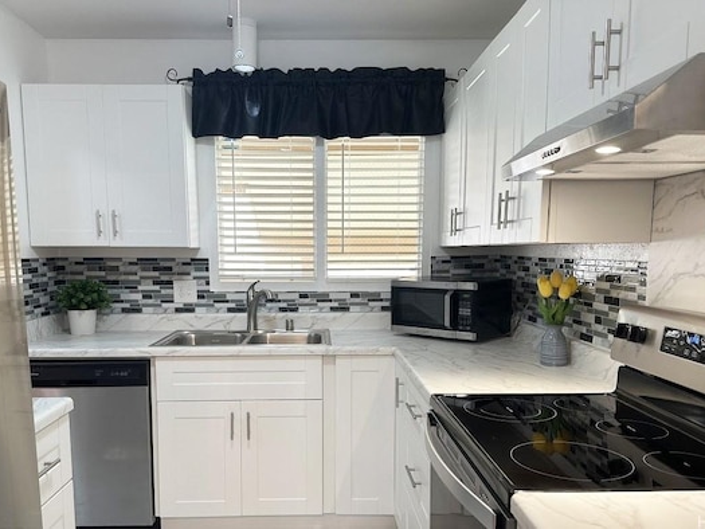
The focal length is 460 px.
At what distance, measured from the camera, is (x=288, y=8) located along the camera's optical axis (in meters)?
2.18

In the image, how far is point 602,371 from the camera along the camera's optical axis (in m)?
1.69

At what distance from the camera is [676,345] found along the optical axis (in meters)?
1.30

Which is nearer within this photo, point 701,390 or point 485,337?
point 701,390

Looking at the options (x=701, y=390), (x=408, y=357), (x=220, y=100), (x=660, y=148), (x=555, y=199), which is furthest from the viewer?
(x=220, y=100)

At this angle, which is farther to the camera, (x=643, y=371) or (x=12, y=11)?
(x=12, y=11)

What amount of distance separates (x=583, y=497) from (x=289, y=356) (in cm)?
144

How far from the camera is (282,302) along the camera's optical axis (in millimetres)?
2642

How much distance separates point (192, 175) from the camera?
2.46 metres

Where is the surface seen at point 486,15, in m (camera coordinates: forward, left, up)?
(2.30, -0.66, 1.23)

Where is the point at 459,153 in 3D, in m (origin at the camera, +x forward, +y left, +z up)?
(2.26, -0.52, 0.54)

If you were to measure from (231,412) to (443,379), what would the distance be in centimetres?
105

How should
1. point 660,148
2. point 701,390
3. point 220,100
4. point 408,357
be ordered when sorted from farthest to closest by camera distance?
point 220,100
point 408,357
point 701,390
point 660,148

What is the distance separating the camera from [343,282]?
267cm

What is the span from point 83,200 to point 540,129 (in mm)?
2133

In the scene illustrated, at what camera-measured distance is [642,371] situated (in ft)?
4.68

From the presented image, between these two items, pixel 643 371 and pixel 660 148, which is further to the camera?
pixel 643 371

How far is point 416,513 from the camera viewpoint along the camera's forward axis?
1680 mm

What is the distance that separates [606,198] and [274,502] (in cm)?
192

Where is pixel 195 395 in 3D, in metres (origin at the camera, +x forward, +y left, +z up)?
(2.10, 0.73, -0.61)

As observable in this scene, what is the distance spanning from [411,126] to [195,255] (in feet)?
4.62

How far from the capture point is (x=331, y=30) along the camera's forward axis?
242 cm

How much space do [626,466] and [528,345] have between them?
1213 millimetres
